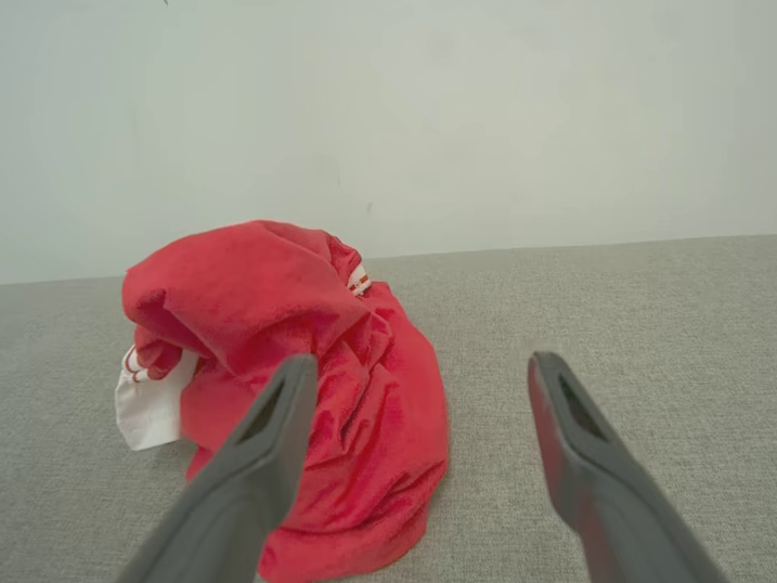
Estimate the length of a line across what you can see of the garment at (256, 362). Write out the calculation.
Real size ~ 15.1 cm
Endpoints: (150, 257), (424, 526)
Size in pixels = sqrt((424 - 150)**2 + (526 - 257)**2) = 384 px
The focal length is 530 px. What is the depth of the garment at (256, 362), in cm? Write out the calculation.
Depth = focal length * real size / size in pixels = 530 * 15.1 / 384 = 20.8 cm
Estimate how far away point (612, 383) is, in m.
0.294
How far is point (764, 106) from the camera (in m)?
0.583
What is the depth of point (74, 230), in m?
0.710
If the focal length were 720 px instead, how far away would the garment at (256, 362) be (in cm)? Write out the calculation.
Depth = focal length * real size / size in pixels = 720 * 15.1 / 384 = 28.3 cm
